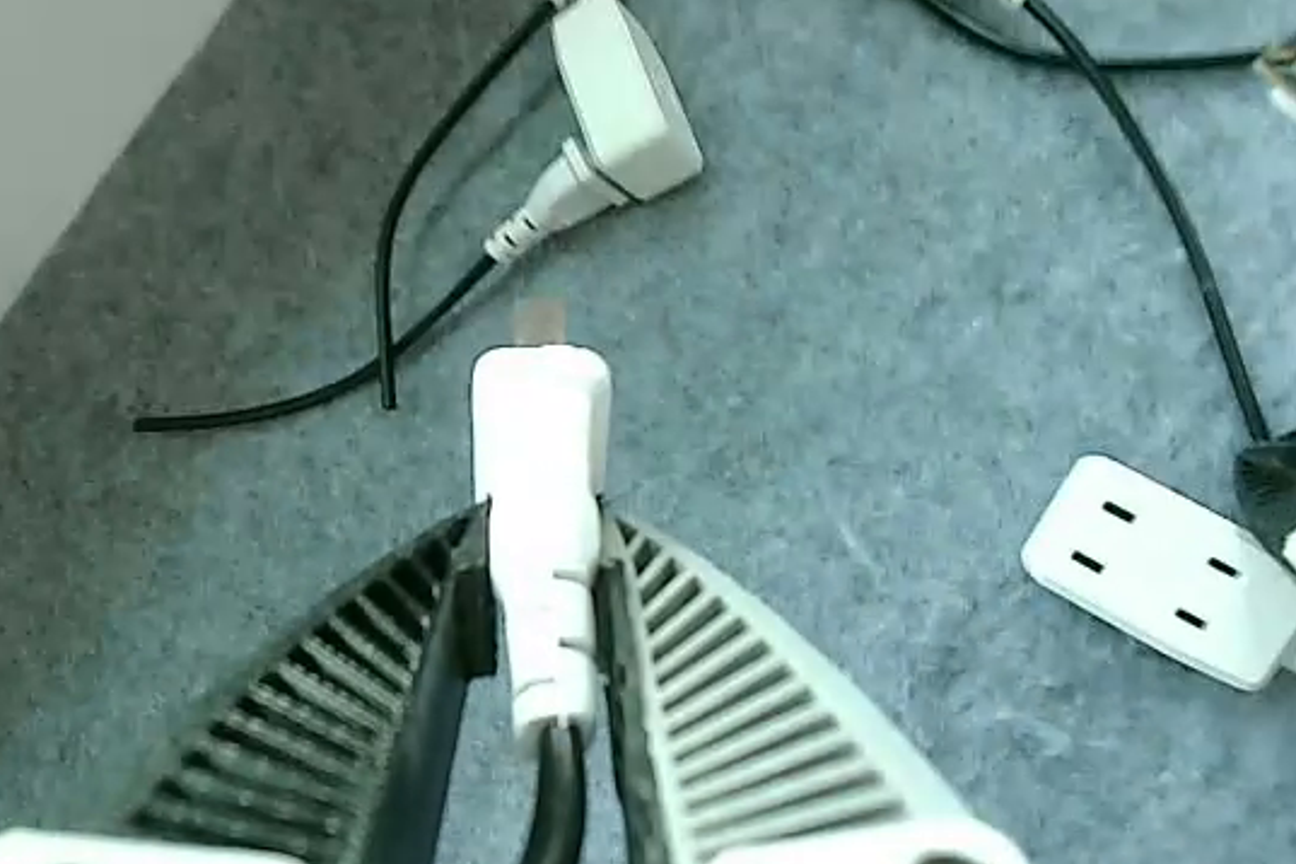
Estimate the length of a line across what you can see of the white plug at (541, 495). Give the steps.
Actual size ≈ 4.3 cm
Endpoints: (541, 346), (541, 720)
Apparent size = 720 - 346 = 374 px
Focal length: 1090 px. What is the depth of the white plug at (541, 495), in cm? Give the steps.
Depth = focal length × actual size / apparent size = 1090 × 4.3 / 374 = 12.5 cm
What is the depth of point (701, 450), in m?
0.28
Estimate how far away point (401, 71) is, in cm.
32.4
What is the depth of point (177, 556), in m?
0.33
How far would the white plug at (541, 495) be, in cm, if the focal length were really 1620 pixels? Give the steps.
Depth = focal length × actual size / apparent size = 1620 × 4.3 / 374 = 18.6 cm
